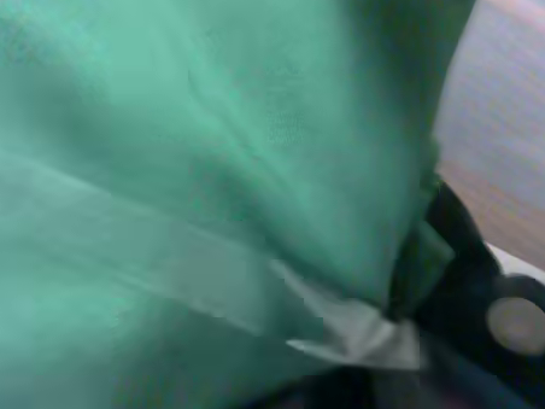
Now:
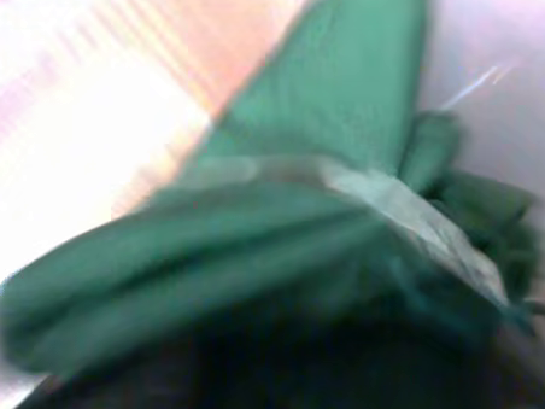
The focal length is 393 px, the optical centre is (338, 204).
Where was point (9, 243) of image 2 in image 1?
out of view
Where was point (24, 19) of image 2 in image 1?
out of view
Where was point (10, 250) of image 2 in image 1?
out of view
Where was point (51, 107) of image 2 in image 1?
out of view
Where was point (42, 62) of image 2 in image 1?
out of view
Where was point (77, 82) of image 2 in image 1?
out of view
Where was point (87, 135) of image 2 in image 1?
out of view
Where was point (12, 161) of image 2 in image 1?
out of view
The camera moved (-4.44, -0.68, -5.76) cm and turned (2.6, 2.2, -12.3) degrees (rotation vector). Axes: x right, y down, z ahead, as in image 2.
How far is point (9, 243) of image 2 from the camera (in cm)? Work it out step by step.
Match in image 1: out of view, so can't triangulate
Depth by eye ~ 20.8 cm
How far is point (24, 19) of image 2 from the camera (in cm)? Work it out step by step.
Match in image 1: out of view, so can't triangulate
Depth by eye ~ 22.2 cm
